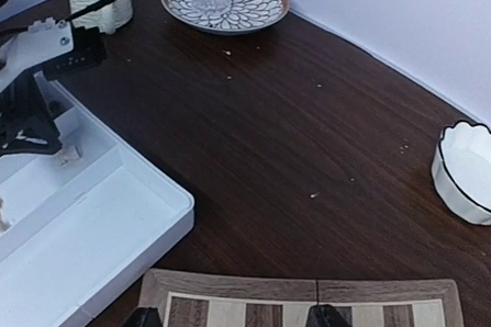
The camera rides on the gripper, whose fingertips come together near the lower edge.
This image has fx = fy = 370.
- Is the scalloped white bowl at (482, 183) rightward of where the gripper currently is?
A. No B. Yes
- B. Yes
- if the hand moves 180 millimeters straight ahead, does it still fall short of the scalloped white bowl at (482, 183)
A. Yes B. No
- A. Yes
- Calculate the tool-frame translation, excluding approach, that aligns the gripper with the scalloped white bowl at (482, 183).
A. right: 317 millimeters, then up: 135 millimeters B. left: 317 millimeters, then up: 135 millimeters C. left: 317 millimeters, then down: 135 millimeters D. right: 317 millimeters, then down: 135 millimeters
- D. right: 317 millimeters, then down: 135 millimeters
